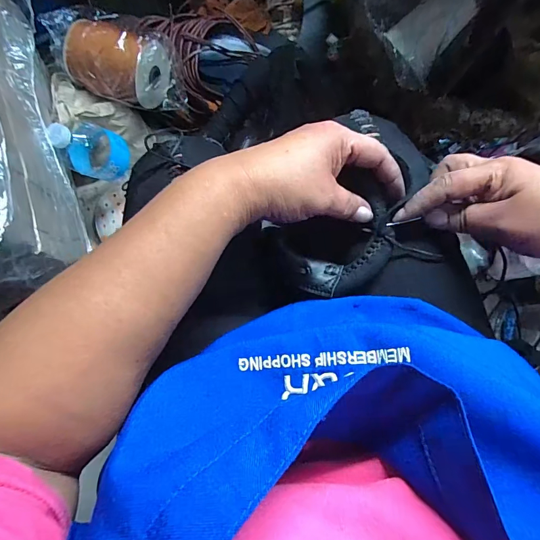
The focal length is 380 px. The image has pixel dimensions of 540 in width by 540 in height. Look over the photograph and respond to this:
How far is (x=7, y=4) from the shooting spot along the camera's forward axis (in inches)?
23.23

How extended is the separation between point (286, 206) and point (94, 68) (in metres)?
0.547

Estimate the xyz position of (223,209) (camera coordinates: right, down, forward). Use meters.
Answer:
(-0.028, -0.036, 0.224)

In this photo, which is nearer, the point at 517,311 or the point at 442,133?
the point at 442,133

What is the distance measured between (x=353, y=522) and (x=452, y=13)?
1.638ft

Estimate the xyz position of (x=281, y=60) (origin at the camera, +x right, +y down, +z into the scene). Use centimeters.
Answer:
(2.2, -40.3, 72.3)

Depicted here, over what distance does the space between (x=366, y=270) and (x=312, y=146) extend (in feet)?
0.355

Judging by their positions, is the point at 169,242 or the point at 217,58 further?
the point at 217,58

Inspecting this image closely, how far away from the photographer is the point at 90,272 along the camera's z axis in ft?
0.652

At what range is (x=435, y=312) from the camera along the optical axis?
0.289m

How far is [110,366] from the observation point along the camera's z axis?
193mm

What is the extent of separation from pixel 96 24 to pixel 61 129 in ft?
0.710

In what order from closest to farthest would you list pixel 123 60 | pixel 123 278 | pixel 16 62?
1. pixel 123 278
2. pixel 16 62
3. pixel 123 60

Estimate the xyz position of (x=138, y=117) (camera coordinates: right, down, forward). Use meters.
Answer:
(-0.248, -0.287, 0.708)

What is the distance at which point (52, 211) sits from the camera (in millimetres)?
486

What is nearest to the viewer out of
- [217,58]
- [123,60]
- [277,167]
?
[277,167]

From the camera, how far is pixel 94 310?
18.9cm

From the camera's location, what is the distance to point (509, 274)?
690 millimetres

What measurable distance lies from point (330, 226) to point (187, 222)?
159mm

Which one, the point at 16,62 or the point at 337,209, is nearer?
the point at 337,209

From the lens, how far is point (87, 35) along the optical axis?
1.953 ft

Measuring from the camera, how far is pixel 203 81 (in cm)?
70.7

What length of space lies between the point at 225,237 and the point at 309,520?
0.499 ft
